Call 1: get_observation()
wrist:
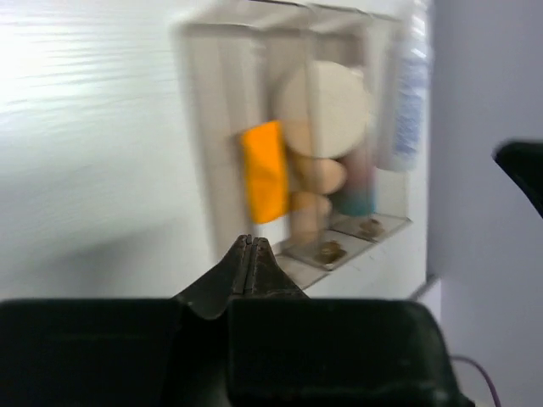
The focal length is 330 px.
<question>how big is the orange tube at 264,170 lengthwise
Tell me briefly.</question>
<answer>close to 8.6 centimetres</answer>
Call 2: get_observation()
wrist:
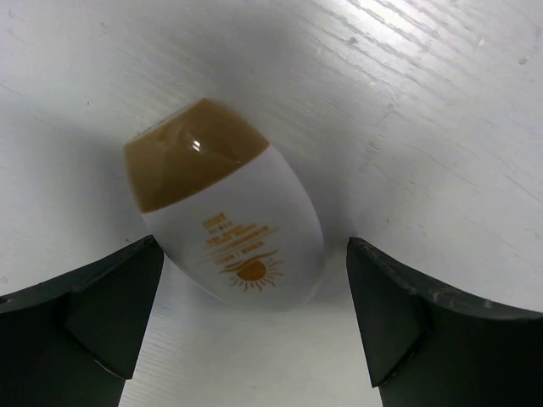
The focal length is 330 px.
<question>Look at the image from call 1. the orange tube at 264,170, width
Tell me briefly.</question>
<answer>Around 4.0 centimetres across.</answer>
